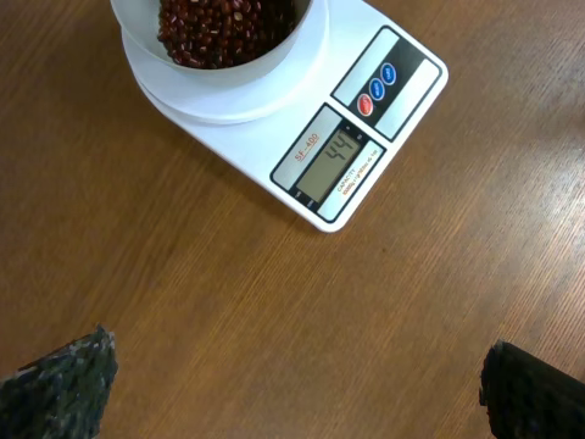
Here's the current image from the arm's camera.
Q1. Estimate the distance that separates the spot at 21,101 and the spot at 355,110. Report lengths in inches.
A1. Somewhere around 10.2 in.

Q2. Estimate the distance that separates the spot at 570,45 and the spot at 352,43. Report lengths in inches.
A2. Somewhere around 7.0 in.

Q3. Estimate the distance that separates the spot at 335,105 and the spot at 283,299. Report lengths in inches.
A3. Somewhere around 5.7 in.

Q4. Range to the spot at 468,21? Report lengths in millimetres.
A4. I'd estimate 307 mm.

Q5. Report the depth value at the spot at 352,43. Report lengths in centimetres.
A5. I'd estimate 28.4 cm.

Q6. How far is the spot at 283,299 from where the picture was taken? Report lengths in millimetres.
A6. Looks like 289 mm.

